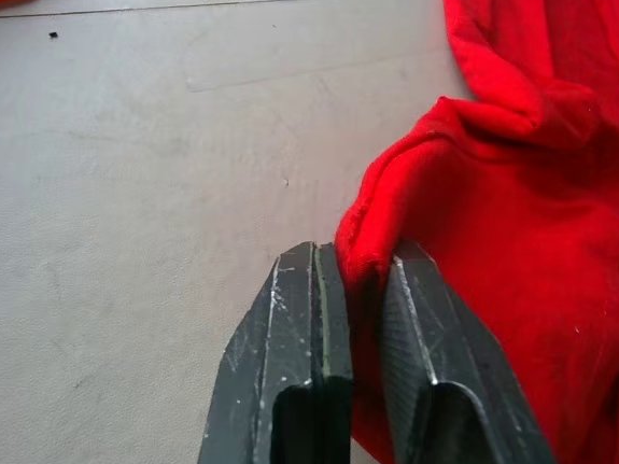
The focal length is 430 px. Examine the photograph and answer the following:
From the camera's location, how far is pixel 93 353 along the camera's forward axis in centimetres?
10.4

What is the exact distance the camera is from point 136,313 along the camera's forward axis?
0.365 feet

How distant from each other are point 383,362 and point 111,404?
2.65 inches

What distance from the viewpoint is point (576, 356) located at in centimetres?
10.2

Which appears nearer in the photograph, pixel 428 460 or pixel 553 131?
pixel 428 460

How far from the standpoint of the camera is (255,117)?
0.158 metres

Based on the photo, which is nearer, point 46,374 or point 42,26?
point 46,374

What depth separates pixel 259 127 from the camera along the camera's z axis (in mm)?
157

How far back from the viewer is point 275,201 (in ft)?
0.467

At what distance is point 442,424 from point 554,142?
0.390ft

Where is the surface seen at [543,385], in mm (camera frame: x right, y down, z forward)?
(53, 35, 95)

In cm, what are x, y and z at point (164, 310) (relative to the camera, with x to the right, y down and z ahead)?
(-3.9, 2.1, 11.4)

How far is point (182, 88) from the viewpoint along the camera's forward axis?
157 mm

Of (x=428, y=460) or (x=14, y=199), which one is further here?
(x=14, y=199)

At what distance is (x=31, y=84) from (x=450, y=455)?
0.162 meters

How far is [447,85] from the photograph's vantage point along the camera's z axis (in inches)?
7.86

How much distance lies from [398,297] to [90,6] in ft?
0.563

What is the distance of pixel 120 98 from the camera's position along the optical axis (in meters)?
0.148

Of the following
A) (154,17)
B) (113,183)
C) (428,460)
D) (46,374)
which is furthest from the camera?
(154,17)

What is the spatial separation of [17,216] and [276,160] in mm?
81

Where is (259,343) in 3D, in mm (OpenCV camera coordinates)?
(-7, 17, 64)

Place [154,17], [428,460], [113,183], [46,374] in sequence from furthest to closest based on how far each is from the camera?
[154,17] → [113,183] → [46,374] → [428,460]

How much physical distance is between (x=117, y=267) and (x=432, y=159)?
8.8 centimetres
